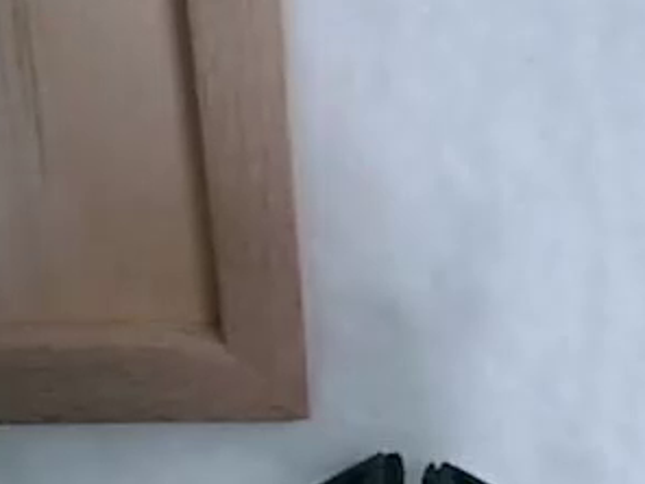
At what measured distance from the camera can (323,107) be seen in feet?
0.383

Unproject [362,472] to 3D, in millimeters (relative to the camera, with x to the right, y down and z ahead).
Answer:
(5, 28, 120)

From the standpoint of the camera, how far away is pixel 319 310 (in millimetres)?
124

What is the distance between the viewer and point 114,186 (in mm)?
120

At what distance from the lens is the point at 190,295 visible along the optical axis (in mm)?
122

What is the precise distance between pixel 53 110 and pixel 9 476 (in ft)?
0.164

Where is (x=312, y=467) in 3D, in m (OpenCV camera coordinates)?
(-0.001, 0.030, 0.130)

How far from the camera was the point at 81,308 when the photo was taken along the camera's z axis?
12.4cm

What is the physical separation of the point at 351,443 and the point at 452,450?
0.044 feet

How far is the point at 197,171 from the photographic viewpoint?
11.8cm

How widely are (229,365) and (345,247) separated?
2.0 cm

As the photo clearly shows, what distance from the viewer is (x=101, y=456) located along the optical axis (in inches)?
5.22

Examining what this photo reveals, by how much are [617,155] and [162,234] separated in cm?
5.5

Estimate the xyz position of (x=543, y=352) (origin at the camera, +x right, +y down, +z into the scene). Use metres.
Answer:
(0.028, 0.014, 0.122)

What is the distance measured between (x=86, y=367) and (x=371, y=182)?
0.042 m

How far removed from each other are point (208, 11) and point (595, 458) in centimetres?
7.3

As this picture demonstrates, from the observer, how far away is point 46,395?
0.126m

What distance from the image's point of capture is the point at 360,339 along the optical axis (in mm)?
124
